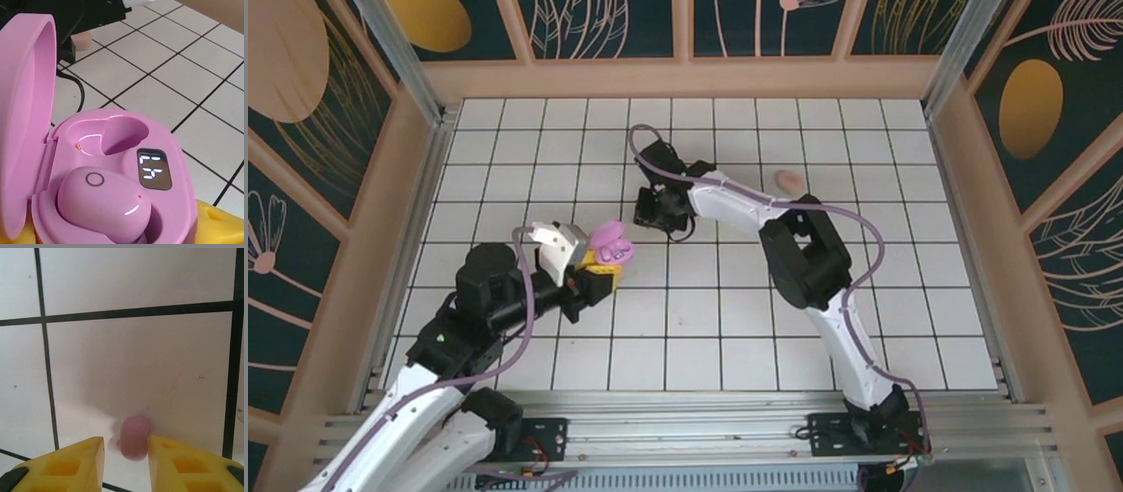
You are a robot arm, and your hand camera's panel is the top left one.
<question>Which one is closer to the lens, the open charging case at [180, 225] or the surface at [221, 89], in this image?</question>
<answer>In this photo, of the open charging case at [180, 225] and the surface at [221, 89], the one closer to the camera is the open charging case at [180, 225].</answer>
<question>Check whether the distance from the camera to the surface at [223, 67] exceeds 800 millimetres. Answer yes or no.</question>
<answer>no</answer>
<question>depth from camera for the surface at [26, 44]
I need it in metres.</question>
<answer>From where the picture was taken, the surface at [26, 44] is about 0.063 metres away.</answer>
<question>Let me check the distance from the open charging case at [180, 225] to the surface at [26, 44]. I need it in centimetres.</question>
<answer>The 3D distance between the open charging case at [180, 225] and the surface at [26, 44] comes to 5.1 centimetres.</answer>
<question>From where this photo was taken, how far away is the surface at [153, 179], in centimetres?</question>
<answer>The z-distance from the camera to the surface at [153, 179] is 8.3 centimetres.</answer>
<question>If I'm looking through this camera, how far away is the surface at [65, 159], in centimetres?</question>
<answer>The camera is separated from the surface at [65, 159] by 8.7 centimetres.</answer>
